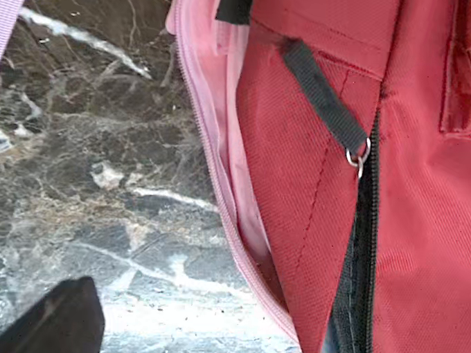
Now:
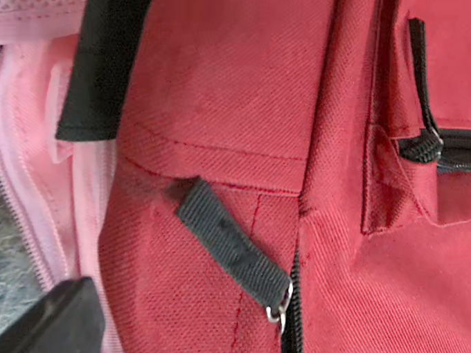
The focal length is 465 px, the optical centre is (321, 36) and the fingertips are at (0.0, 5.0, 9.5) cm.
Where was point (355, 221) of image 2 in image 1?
[433, 119]
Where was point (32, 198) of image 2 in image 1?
[200, 81]
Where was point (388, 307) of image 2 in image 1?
[467, 214]
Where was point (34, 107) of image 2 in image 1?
[205, 19]
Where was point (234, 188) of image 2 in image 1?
[328, 59]
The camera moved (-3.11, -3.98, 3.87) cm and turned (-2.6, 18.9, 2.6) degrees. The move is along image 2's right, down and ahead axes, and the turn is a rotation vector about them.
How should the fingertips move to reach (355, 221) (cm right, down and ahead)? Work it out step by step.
Match in image 1: (433, 119)
Lens distortion: small
With the camera's turn undone = (433, 119) rotated by (2.6, -18.9, -2.6) degrees = (280, 94)
Shift in y = 94 - 221 = -127 px
Pixels from centre = 94 - 36 = 58 px
Depth = (focal length · move down - pixels from centre · move ahead) / shift = (465 · (-3.98) - 58 · 3.87) / (-127) = (-1850.7 - 224.46) / (-127) = -2075.16 / (-127) = 16.3 cm
Right of the camera ≈ 1.2 cm
Down from the camera ≈ 6.1 cm
From the fingertips = (right, down, depth) - fingertips = (1.2, 6.1, 16.3) - (0.0, 5.0, 9.5) = (1.2, 1.1, 6.8) cm
Between the fingers? no
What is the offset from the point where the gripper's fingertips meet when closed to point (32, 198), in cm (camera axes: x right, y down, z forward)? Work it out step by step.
Match in image 1: (200, 81)
Lens distortion: small
With the camera's turn undone = (200, 81) rotated by (2.6, -18.9, -2.6) degrees = (17, 75)
Shift in y = 75 - 198 = -123 px
Pixels from centre = 75 - 36 = 39 px
Depth = (focal length · move down - pixels from centre · move ahead) / shift = (465 · (-3.98) - 39 · 3.87) / (-123) = (-1850.7 - 150.93) / (-123) = -2001.63 / (-123) = 16.3 cm
Right of the camera ≈ -10.1 cm
Down from the camera ≈ 5.3 cm
From the fingertips = (right, down, depth) - fingertips = (-10.1, 5.3, 16.3) - (0.0, 5.0, 9.5) = (-10.1, 0.3, 6.8) cm
Between the fingers? no
